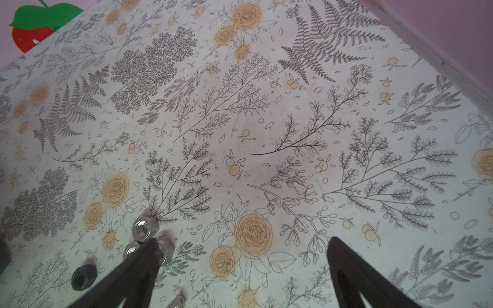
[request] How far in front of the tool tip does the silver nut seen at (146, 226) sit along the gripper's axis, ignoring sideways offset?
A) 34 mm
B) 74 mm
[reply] B)
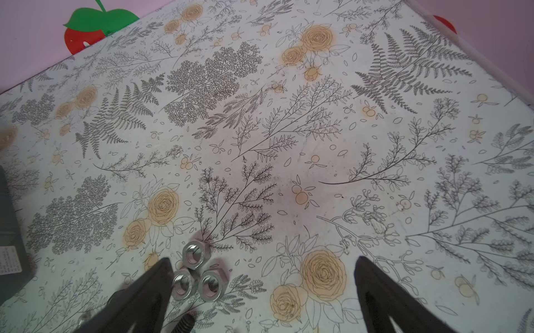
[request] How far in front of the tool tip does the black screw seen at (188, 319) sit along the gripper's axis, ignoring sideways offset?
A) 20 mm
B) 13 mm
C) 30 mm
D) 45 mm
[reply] C)
